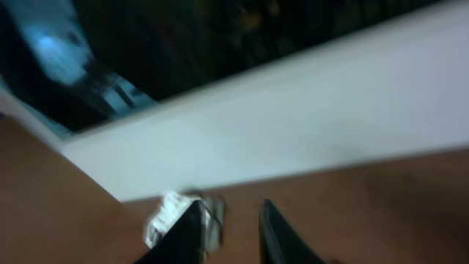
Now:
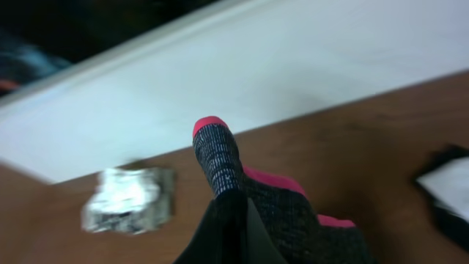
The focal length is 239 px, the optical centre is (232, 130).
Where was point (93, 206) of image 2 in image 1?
[154, 224]
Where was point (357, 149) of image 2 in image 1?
[412, 202]
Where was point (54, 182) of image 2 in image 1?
[119, 201]
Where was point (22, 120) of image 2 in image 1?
[111, 144]
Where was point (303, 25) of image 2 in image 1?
[356, 81]
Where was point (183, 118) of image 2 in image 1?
[239, 155]
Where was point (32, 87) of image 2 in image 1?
[124, 119]
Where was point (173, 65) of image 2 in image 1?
[238, 109]
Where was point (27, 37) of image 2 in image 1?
[131, 82]
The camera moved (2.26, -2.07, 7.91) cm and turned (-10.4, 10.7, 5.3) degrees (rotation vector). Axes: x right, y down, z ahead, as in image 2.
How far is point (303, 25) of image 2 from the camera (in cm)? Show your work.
Same point in image 1: (356, 81)
Lens distortion: small
Corrected for the turn = (356, 81) rotated by (10.4, -10.7, -5.3) degrees = (302, 30)
Disparity in y = 30 - 25 = 5 px, too small to triangulate
Depth by eye ~ 50.3 cm
